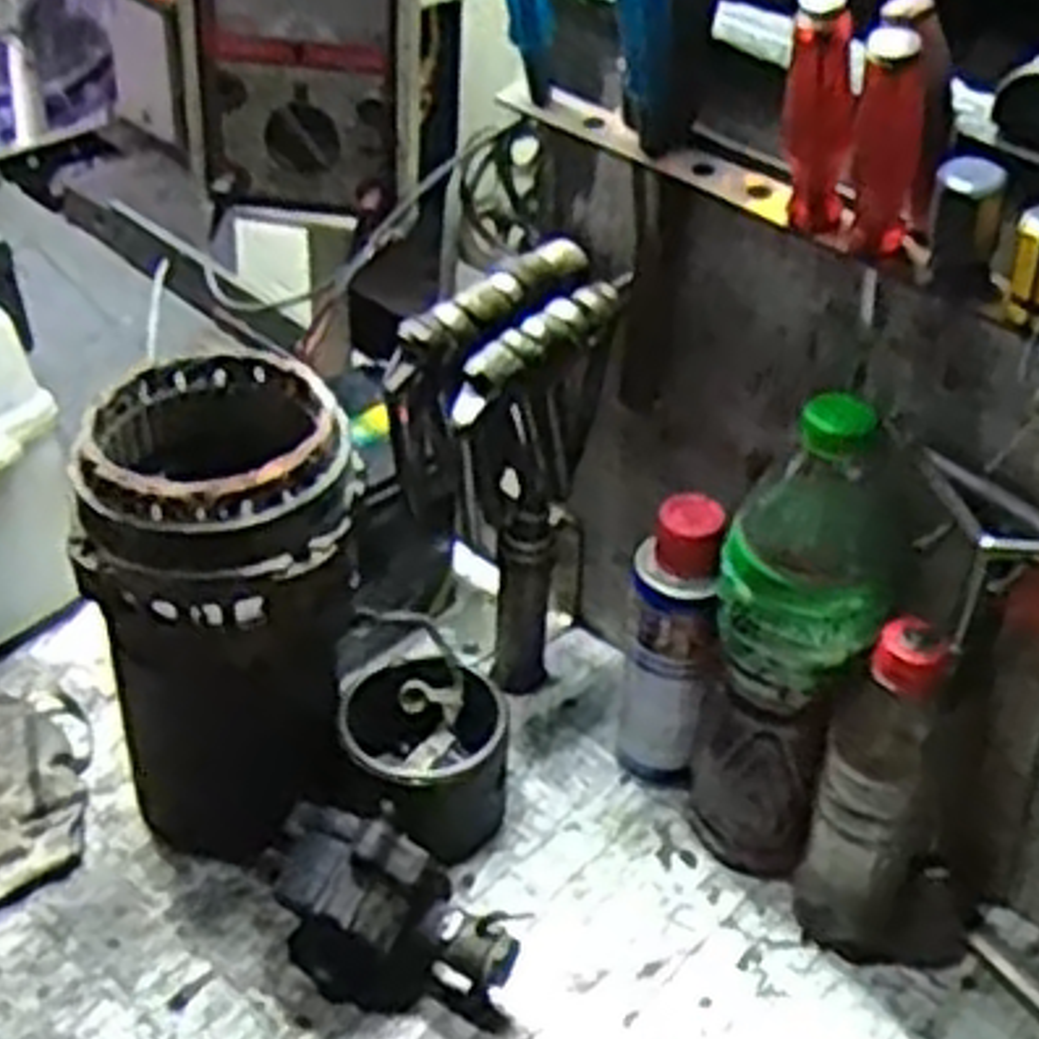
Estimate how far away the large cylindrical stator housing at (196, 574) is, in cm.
75.2
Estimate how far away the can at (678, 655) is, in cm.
78.4
